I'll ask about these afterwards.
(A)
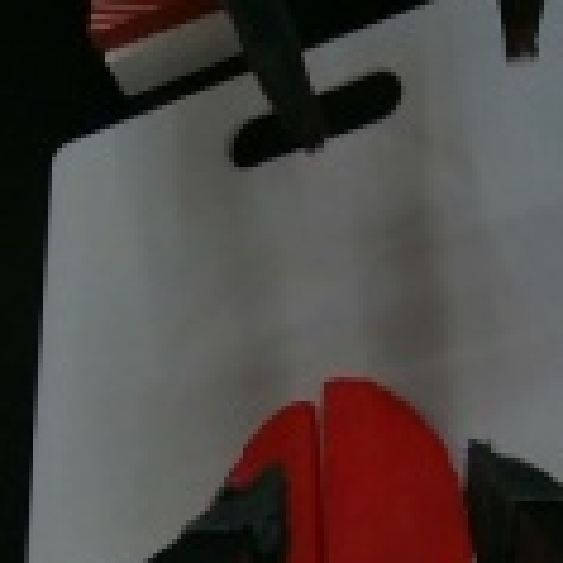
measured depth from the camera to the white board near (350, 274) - 311 mm
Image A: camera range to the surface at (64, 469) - 320 mm
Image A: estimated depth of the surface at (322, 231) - 324 mm
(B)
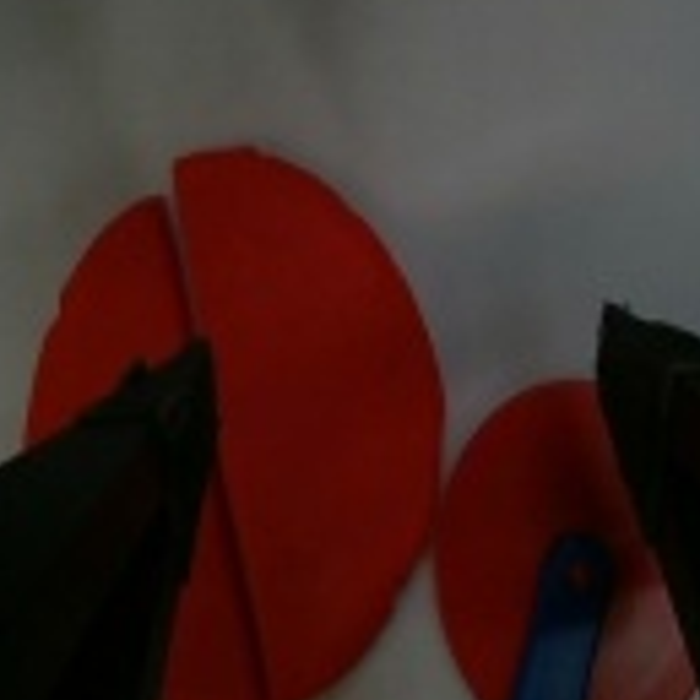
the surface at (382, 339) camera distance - 189 mm
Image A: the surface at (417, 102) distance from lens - 336 mm
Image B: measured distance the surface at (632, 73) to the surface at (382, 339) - 71 mm
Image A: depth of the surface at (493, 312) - 281 mm
